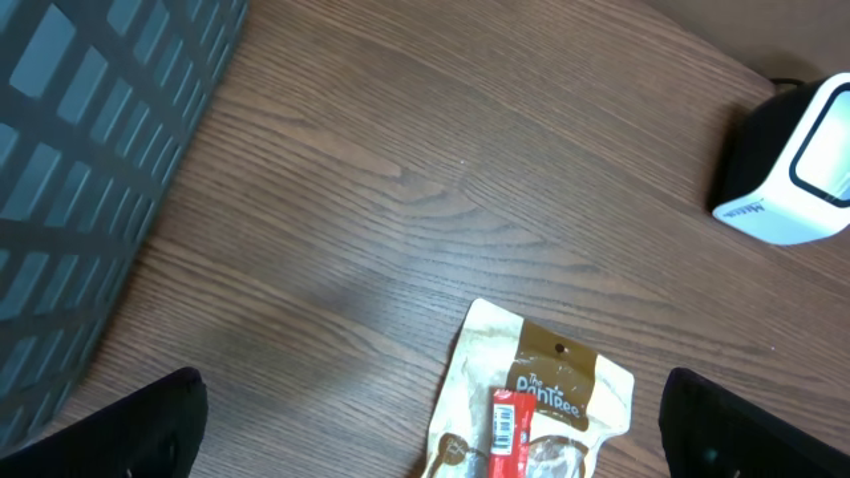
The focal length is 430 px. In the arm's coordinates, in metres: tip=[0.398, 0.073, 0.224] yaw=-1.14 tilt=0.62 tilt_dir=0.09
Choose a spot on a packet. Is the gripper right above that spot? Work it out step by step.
Packet: pixel (511, 356)
Where the gripper would land: (352, 322)
Offset right in the picture ≈ 0.117 m
Offset up in the picture ≈ -0.025 m
Picture right, in the arm's axes = (cos(yaw), sin(yaw)) = (cos(-1.14), sin(-1.14)) = (0.418, -0.909)
Picture up, in the arm's axes = (-sin(yaw), cos(yaw)) = (0.909, 0.418)
Move = offset right × picture right + offset up × picture up = 0.117 × (0.418, -0.909) + (-0.025) × (0.909, 0.418) = (0.026, -0.117) m
Target = tip + move = (0.398, 0.073) + (0.026, -0.117) = (0.424, -0.044) m
Length of the move = √(0.026² + (-0.117)²) = 0.120 m
Lined up (within 0.02 m)? 0.120 ≥ 0.02, so no
